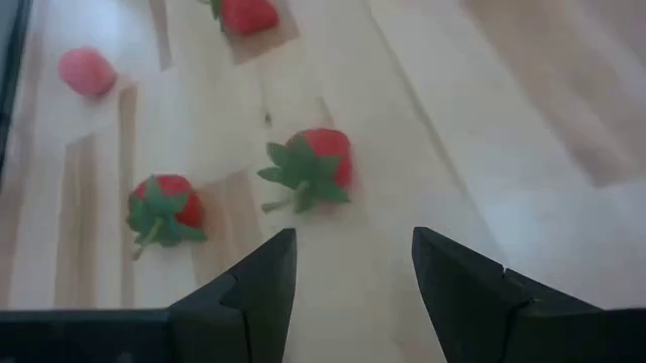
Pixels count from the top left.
To be level with the strawberry at (x=165, y=205), the gripper must still advance 3.9 cm.
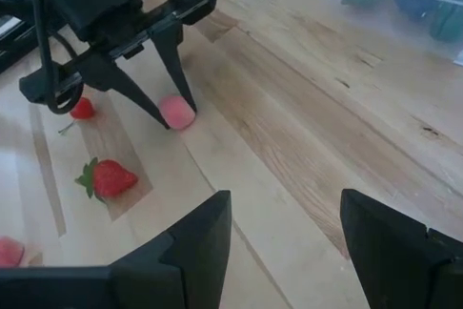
To be level with the red strawberry at (x=83, y=112), the gripper must still advance 24.1 cm.
